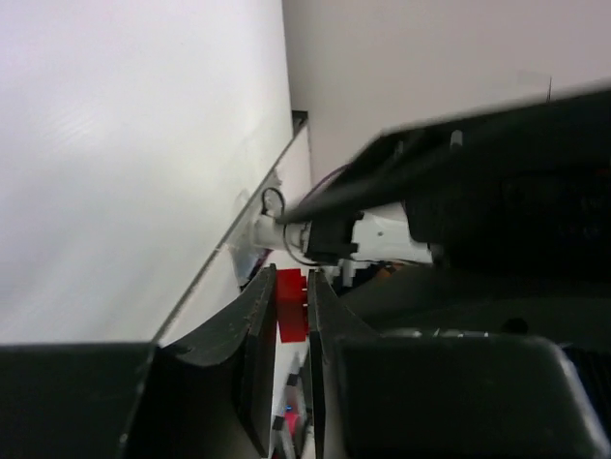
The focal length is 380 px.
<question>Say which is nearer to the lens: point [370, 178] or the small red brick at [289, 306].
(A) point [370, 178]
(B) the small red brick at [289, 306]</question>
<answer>B</answer>
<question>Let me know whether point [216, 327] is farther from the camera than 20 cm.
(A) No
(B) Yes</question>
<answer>A</answer>
